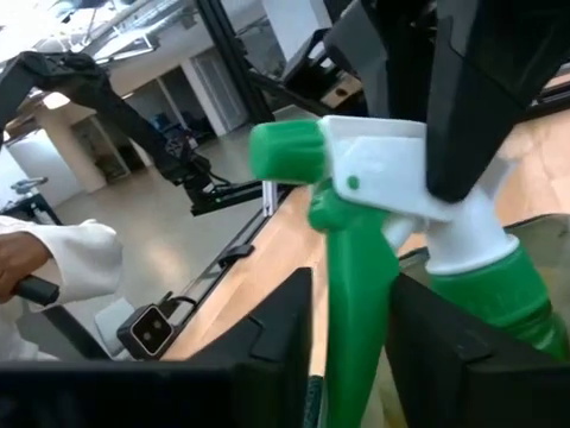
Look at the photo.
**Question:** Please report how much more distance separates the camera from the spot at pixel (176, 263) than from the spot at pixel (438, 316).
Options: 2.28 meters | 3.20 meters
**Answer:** 3.20 meters

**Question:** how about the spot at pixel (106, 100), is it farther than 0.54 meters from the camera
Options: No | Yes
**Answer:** Yes

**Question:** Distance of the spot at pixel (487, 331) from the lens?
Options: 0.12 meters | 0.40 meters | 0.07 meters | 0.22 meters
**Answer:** 0.07 meters

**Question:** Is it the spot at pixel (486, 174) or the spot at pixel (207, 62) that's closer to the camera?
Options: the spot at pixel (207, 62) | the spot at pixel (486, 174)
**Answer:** the spot at pixel (486, 174)

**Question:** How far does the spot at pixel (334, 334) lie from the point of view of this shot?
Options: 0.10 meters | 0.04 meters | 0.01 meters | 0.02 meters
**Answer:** 0.10 meters

